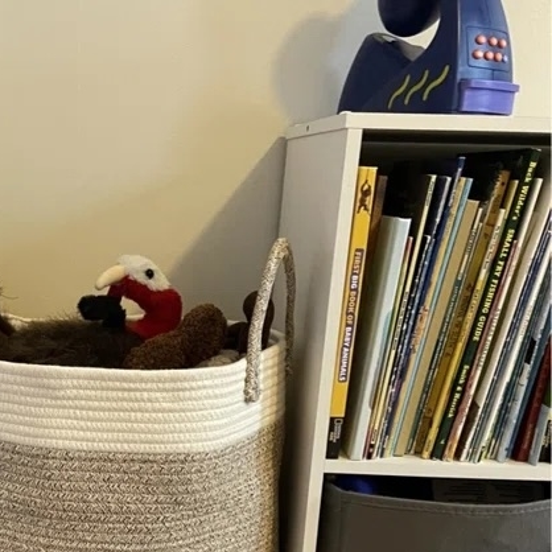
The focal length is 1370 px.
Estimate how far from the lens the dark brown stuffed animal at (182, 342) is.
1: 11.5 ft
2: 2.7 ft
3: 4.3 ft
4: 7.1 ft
3: 4.3 ft
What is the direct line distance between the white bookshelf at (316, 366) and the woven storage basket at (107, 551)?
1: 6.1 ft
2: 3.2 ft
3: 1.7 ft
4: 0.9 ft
4: 0.9 ft
